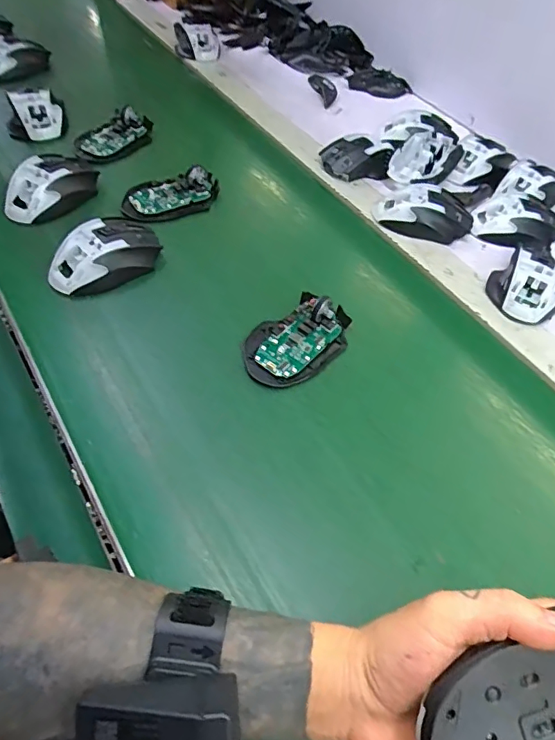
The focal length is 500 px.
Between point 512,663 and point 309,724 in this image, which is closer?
point 512,663

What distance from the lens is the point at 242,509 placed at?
38.1 cm

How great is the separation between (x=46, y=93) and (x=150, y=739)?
0.751 metres

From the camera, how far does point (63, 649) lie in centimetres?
24.6

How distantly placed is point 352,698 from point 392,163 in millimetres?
602

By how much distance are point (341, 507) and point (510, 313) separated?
11.18 inches

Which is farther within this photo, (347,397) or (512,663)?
(347,397)

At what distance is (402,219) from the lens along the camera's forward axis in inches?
23.33

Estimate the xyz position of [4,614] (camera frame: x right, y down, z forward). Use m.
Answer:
(-0.137, 0.123, 0.252)

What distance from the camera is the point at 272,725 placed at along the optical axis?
0.250m

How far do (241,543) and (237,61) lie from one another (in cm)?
82.1

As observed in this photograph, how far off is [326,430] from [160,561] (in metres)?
0.171

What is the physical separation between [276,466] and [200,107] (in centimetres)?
86.4

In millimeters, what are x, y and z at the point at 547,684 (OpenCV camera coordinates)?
(120, 140, 224)

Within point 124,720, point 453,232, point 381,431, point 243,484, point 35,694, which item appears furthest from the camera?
point 453,232

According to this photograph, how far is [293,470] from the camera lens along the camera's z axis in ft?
1.332

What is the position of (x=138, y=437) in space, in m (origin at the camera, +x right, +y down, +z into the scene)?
(-0.114, 0.055, 0.412)

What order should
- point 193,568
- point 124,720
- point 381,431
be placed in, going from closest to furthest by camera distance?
1. point 124,720
2. point 193,568
3. point 381,431

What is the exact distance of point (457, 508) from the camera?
40.0 cm

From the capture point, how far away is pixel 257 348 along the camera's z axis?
1.539 ft

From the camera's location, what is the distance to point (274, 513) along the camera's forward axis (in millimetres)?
383

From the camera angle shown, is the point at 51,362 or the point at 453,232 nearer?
the point at 51,362

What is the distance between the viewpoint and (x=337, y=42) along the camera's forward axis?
2.917 feet
